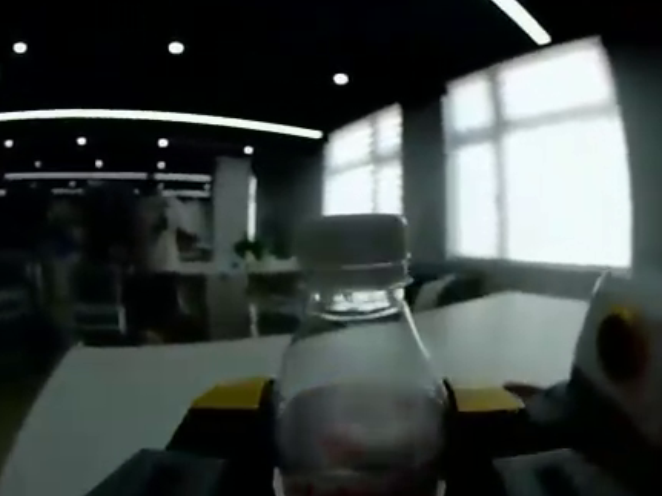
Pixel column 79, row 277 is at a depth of 2.07m.
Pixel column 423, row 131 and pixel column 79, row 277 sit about 3.56m from each other.
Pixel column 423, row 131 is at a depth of 3.20m.
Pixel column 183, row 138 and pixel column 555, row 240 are 5.42m apart.
